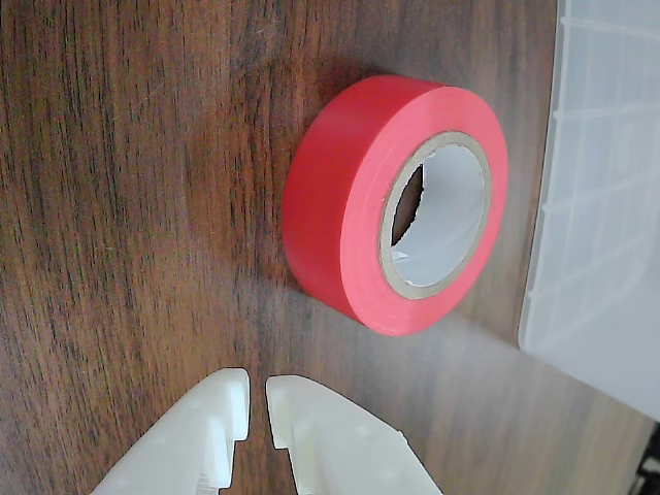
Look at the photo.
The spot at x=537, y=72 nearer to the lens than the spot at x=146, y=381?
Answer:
no
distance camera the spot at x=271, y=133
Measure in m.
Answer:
0.112 m
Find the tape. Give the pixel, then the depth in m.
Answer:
x=340, y=206, 0.106 m
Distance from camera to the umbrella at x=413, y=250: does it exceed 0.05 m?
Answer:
umbrella not found
